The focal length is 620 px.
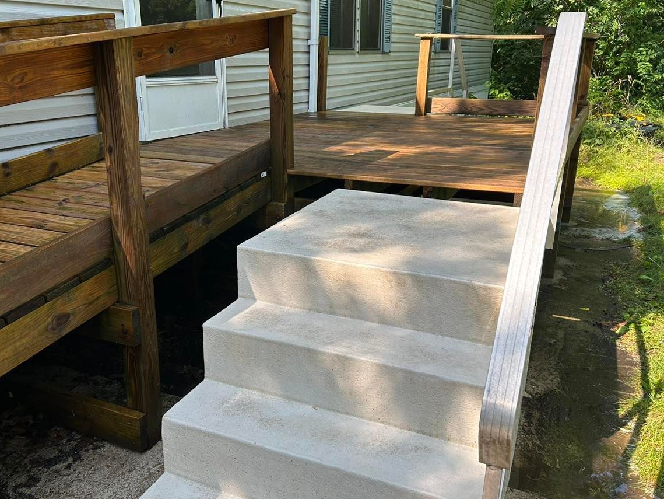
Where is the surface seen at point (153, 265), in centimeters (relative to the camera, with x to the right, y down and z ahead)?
(-81, 7, 273)

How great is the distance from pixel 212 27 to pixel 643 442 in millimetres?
2652

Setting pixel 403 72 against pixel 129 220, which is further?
pixel 403 72

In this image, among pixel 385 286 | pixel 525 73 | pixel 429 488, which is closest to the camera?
pixel 429 488

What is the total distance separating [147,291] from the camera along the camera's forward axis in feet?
8.33

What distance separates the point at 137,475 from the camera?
249 cm

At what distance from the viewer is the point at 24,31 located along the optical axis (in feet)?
9.81

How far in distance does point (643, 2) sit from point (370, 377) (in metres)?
10.4

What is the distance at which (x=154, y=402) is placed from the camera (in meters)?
2.66

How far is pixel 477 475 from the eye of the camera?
1791 millimetres

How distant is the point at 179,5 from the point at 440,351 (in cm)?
360

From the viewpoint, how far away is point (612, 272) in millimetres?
4911

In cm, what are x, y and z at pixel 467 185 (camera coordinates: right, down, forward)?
(76, -36, 349)

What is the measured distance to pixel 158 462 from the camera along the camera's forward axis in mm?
2559

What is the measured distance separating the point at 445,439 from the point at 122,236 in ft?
4.68

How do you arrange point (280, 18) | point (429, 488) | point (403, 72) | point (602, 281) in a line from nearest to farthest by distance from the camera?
point (429, 488), point (280, 18), point (602, 281), point (403, 72)

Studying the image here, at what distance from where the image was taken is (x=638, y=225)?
6007 mm

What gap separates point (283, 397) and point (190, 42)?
5.16ft

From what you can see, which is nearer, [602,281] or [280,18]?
[280,18]

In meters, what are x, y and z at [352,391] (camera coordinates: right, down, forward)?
(0.07, 0.47, 2.04)

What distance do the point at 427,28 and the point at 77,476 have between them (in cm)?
966

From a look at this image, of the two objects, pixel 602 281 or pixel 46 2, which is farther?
pixel 602 281

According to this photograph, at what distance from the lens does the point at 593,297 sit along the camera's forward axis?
14.7 ft
